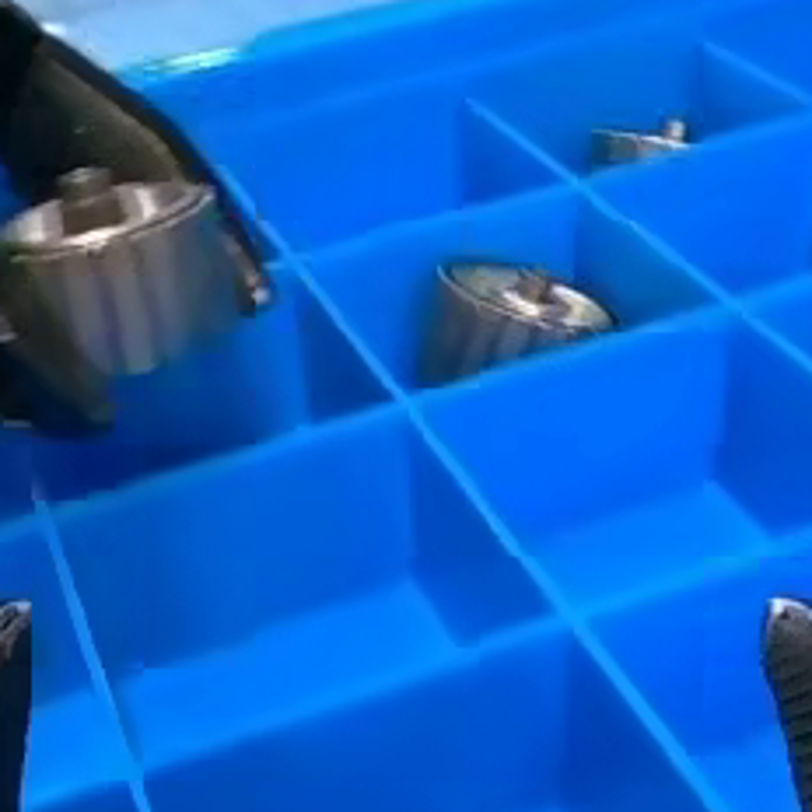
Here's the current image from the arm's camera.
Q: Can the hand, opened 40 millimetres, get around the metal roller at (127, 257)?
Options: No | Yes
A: Yes
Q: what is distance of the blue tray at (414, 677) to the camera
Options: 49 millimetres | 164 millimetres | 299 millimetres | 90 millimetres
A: 164 millimetres
